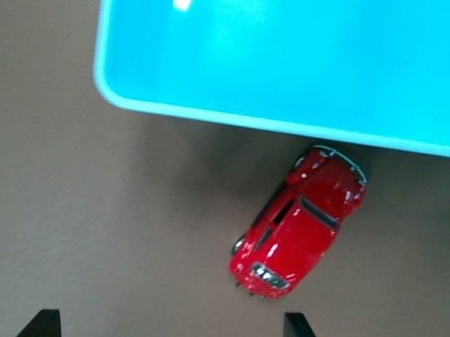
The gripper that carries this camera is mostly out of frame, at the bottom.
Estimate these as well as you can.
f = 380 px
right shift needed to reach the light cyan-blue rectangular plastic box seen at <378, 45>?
yes
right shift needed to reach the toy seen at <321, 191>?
yes
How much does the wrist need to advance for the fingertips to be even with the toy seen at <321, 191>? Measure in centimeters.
7.9 centimeters along the approach axis.
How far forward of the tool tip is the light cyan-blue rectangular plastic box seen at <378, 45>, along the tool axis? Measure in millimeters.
The light cyan-blue rectangular plastic box seen at <378, 45>: 101 millimeters.
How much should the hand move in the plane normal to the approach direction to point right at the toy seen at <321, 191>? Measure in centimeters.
The in-plane displacement from the gripper axis to the toy seen at <321, 191> amounts to 8.7 centimeters right and 4.5 centimeters up.
